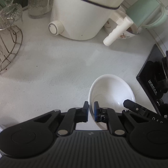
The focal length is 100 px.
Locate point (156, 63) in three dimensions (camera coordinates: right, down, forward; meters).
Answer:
(0.385, -0.109, 0.400)

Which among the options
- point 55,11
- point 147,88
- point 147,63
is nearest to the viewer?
point 55,11

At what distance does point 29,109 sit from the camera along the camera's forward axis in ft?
0.564

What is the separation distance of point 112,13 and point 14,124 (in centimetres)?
33.0

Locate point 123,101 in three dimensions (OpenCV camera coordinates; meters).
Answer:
(0.087, 0.040, 0.202)

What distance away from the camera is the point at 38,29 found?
22.5cm

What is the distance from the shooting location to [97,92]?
0.197 meters

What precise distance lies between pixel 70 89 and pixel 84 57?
9.5 centimetres

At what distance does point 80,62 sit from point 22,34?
18.7cm

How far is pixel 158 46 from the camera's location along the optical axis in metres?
0.515

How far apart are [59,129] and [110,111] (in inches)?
2.26

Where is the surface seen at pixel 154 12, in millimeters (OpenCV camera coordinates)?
(321, -332, 263)

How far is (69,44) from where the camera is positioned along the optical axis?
0.246m

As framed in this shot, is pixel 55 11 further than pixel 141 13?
No

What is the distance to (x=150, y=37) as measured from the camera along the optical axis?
0.502 m

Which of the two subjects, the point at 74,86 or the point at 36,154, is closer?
the point at 36,154

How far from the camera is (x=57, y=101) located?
19.8 centimetres

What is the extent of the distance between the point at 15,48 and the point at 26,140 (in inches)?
9.07

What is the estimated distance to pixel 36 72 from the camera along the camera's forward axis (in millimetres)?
197

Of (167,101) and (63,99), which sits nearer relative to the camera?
(63,99)

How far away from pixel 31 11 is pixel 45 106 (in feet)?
0.932

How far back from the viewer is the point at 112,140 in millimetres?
52

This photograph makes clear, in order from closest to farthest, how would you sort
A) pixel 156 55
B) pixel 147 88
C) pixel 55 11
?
pixel 55 11 → pixel 147 88 → pixel 156 55
